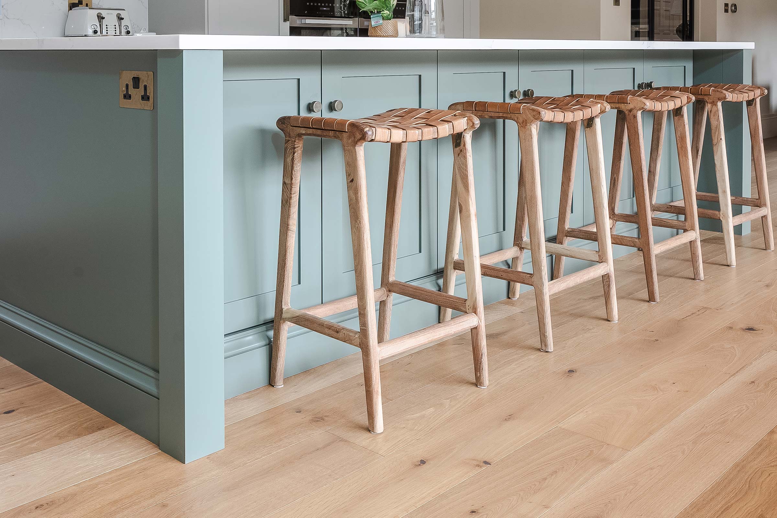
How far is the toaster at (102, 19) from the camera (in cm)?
322.7
